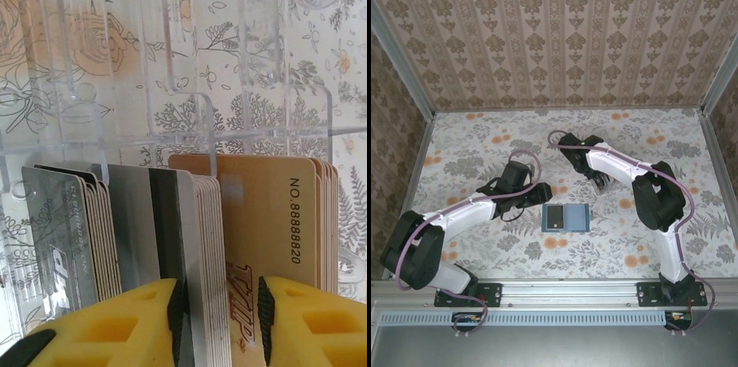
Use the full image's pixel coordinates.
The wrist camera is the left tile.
Relative to the jaws, the side-to-side position of the grey striped card located at (x=141, y=220) is 2.4 cm to the left.
To reach the tan card located at (x=280, y=212), the hand has to go right.
The tan card located at (x=280, y=212) has a depth from the camera of 8.8 cm.
Aligning the fingers with the grey striped card located at (x=141, y=220), as seen in the wrist camera, takes a vertical move of 1.7 cm up.
Only counting the approach direction, the grey striped card located at (x=141, y=220) is forward of the fingertip plane by 1.2 cm.
